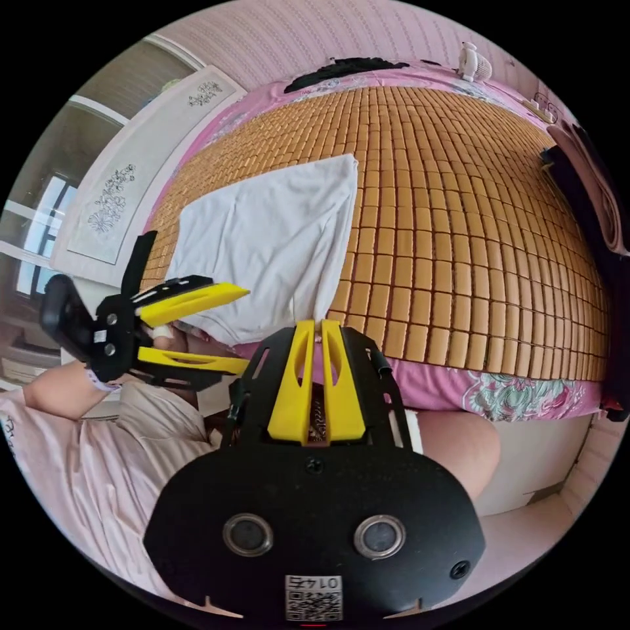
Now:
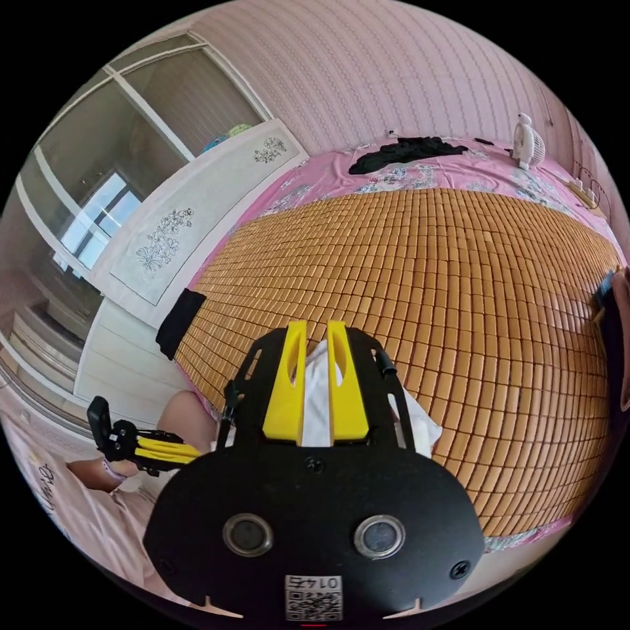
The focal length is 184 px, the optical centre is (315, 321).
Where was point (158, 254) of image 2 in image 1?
[108, 215]
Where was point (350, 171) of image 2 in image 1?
[285, 91]
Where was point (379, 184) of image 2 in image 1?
[312, 93]
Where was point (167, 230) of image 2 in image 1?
[112, 190]
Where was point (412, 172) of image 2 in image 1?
[345, 82]
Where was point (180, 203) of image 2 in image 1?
[121, 163]
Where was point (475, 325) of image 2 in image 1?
[398, 157]
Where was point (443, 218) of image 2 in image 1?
[367, 102]
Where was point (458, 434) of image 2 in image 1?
[399, 235]
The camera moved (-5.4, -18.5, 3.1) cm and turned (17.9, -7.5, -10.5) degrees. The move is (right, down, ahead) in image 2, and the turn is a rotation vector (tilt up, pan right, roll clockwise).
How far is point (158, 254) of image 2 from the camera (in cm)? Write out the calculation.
Match in image 1: (108, 215)
Lens distortion: too large to triangulate
Depth: about 75.9 cm
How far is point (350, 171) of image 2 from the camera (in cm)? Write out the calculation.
Match in image 1: (285, 91)
Lens distortion: too large to triangulate
Depth: about 77.2 cm
